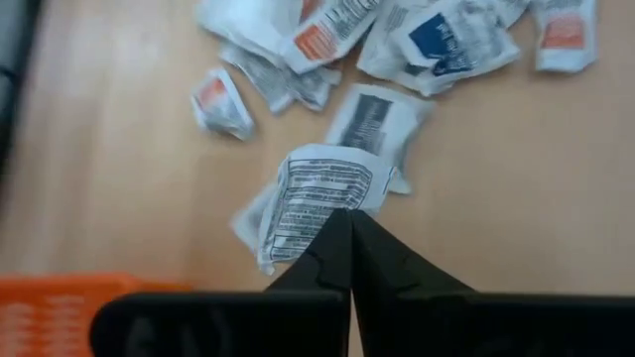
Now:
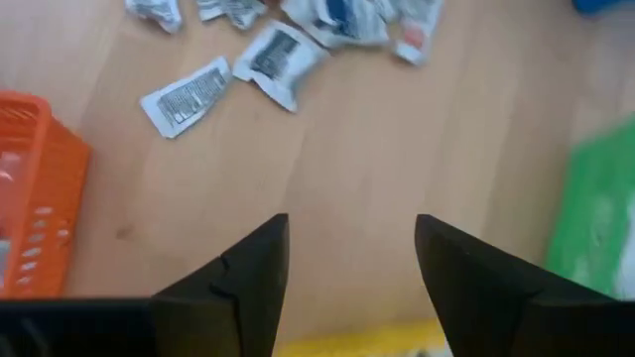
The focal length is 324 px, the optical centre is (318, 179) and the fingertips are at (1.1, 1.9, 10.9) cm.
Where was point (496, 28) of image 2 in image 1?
out of view
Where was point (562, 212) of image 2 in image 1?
out of view
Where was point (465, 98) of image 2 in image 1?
out of view
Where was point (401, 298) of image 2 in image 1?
out of view
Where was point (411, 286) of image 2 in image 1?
out of view
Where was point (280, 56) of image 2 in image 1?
[371, 128]
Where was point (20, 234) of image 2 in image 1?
out of view
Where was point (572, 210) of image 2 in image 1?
out of view
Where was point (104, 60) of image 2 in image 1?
[190, 189]
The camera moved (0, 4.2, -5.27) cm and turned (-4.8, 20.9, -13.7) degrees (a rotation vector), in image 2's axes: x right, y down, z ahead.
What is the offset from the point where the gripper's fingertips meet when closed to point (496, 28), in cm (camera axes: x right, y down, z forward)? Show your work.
Match in image 1: out of view, so can't triangulate
Depth by eye ≈ 24.2 cm
Right of the camera ≈ 13.5 cm
Down from the camera ≈ -11.5 cm
From the fingertips = (right, down, depth) − fingertips = (13.5, -11.5, 24.2) − (1.1, 1.9, 10.9) = (12.4, -13.4, 13.3) cm
Between the fingers? no
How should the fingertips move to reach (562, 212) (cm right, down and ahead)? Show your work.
Match in image 1: out of view, so can't triangulate
Depth by eye ≈ 22.4 cm
Right of the camera ≈ 17.1 cm
Down from the camera ≈ 2.3 cm
From the fingertips = (right, down, depth) − fingertips = (17.1, 2.3, 22.4) − (1.1, 1.9, 10.9) = (16.0, 0.4, 11.5) cm
Between the fingers? no
